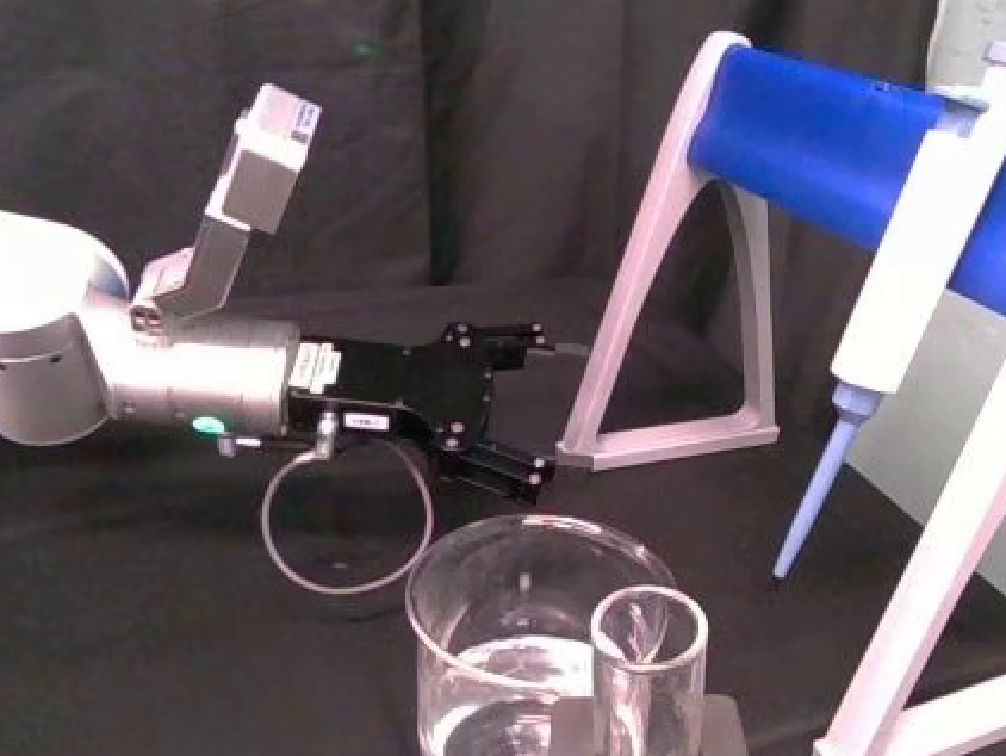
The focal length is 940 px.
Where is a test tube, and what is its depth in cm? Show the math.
Position in the image: (647, 628)
Endpoints: (597, 751), (699, 751)
Size in pixels = 699 − 597 = 102 px
Physical size ≈ 1.5 cm
Distance = focal length × physical size / size in pixels = 940 × 1.5 / 102 = 13.8 cm
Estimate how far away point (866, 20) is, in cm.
88.4
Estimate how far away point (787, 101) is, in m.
0.480
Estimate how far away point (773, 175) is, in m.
0.485
